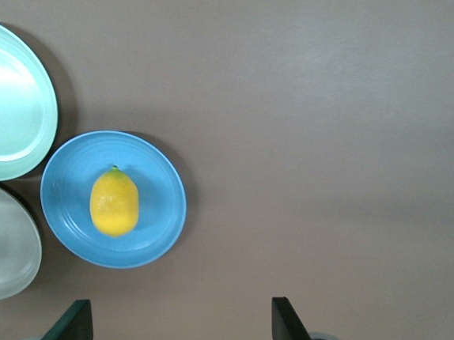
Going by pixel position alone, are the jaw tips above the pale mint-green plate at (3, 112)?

no

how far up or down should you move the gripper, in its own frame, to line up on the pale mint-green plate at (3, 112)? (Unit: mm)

134 mm up

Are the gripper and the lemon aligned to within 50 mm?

no

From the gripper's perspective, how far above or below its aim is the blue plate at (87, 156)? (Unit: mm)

77 mm up

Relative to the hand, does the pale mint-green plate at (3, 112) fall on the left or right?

left

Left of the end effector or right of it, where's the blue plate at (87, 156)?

left

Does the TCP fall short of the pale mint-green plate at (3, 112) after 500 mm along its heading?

no

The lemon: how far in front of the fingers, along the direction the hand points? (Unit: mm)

roughly 211 mm

